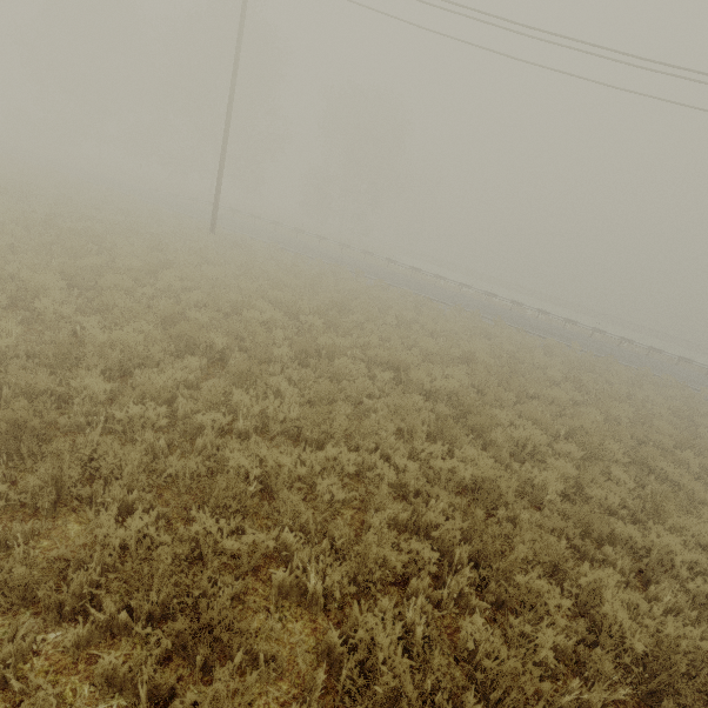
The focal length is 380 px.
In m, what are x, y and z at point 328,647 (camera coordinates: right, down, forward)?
(-0.22, 2.49, 3.15)

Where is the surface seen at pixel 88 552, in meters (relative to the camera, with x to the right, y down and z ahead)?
(-2.23, 1.67, 3.14)

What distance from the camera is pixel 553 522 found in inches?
205

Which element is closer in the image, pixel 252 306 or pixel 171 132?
pixel 252 306

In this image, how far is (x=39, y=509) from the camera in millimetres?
3704

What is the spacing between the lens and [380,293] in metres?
17.9

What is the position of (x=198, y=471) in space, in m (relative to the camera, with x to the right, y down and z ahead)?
(-1.83, 1.38, 4.40)

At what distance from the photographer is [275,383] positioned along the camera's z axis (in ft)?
22.2

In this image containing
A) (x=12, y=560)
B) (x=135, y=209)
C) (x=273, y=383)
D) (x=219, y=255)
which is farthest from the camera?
(x=135, y=209)

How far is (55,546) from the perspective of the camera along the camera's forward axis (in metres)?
3.43

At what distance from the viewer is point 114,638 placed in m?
2.91

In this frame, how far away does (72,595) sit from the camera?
9.46 feet

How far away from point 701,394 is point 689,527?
1706cm

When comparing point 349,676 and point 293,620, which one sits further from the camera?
point 293,620

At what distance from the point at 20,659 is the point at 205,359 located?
186 inches

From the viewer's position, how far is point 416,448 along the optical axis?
20.8 ft

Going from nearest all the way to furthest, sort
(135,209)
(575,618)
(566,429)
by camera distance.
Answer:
(575,618), (566,429), (135,209)

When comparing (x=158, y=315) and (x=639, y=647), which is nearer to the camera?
(x=639, y=647)

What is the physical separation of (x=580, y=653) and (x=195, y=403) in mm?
5705
